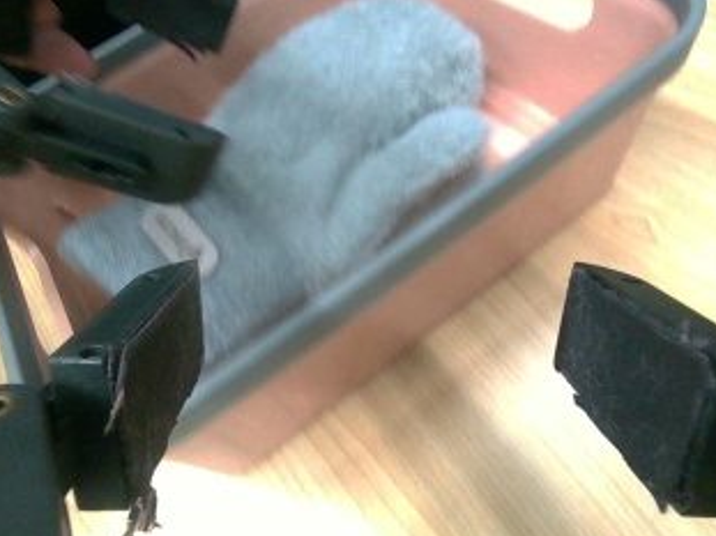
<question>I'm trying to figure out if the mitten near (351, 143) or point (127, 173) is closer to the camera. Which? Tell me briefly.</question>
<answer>Point (127, 173) is nearer.</answer>
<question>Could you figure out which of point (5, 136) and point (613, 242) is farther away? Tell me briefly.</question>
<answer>Point (613, 242) is deeper.</answer>
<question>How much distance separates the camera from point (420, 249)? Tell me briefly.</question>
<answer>Point (420, 249) sits about 6 inches away.</answer>
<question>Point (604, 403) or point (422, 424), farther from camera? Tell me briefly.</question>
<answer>Probably point (422, 424).</answer>
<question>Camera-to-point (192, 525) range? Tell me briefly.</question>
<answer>It's about 8 inches away.</answer>
